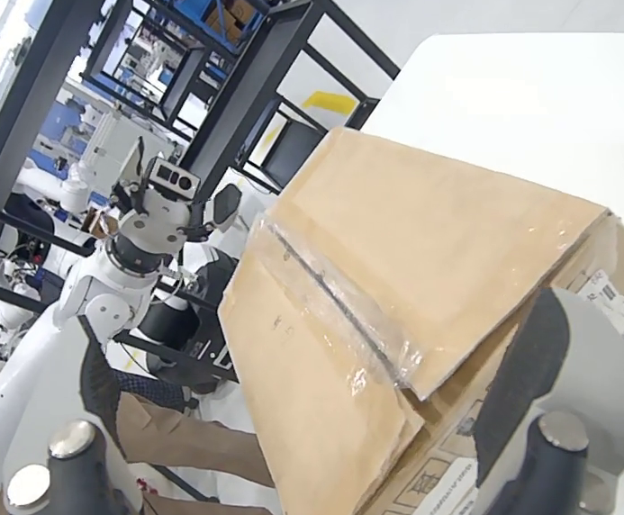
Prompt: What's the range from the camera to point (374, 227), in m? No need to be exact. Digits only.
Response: 0.31

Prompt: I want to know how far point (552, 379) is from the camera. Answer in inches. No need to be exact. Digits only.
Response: 3

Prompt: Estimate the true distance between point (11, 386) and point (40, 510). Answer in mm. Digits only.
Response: 566

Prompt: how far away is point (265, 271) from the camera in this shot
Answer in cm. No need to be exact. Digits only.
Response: 42

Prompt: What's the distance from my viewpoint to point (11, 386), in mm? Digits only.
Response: 524

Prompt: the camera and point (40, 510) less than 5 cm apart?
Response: no

